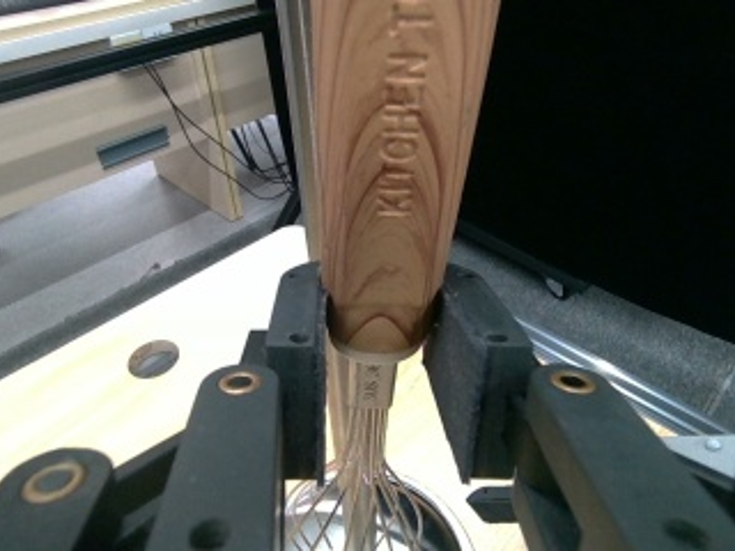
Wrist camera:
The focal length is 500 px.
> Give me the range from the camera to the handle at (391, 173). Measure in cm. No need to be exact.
Approx. 8 cm.
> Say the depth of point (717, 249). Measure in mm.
Approx. 1031 mm.
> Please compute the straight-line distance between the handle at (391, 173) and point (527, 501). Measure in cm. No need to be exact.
Approx. 5 cm.
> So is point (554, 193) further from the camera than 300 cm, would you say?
No.
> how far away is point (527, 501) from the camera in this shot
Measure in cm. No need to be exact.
Approx. 7 cm.
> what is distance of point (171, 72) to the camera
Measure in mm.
Approx. 1331 mm.
